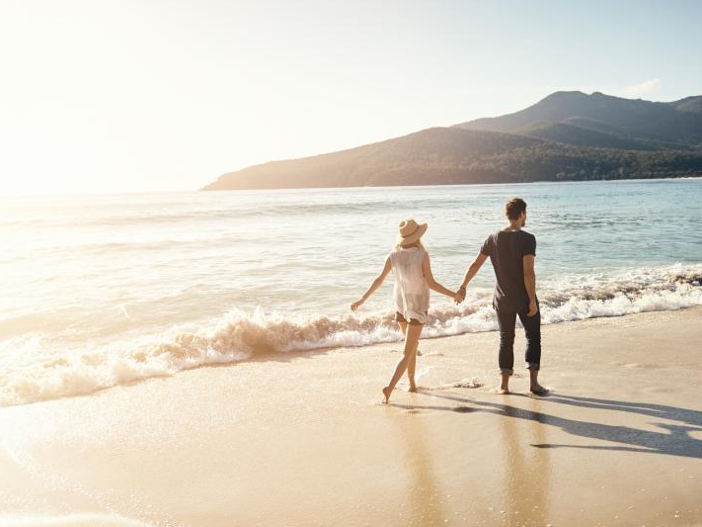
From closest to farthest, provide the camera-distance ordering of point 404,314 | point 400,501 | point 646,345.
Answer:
point 400,501 → point 404,314 → point 646,345

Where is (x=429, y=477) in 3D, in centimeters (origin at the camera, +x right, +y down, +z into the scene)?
(62, 167, 398)

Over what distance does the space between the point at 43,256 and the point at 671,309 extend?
2331 centimetres

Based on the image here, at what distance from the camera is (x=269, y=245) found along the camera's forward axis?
76.6 feet

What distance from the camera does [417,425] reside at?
5.02 m

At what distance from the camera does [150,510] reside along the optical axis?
379cm

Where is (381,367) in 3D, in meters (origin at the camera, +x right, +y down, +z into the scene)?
(0.44, 1.47, 7.23)

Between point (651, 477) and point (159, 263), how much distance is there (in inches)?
709

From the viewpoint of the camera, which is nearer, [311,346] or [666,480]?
[666,480]

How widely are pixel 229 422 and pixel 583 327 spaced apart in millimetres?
6437

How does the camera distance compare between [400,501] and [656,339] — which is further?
[656,339]

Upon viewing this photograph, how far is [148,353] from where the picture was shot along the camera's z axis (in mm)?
7920

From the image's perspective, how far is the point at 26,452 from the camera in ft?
16.1

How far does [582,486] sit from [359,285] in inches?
401

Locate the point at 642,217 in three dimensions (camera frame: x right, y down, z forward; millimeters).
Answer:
(19178, -3050, 32902)

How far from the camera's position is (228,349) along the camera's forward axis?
829 cm

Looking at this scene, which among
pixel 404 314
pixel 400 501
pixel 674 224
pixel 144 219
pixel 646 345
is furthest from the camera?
pixel 144 219

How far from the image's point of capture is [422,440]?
184 inches

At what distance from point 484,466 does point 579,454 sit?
831 mm

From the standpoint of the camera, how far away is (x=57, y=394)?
21.6ft

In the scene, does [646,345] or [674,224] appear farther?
[674,224]

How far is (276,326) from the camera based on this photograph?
8708 millimetres

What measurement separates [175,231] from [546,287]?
82.2ft
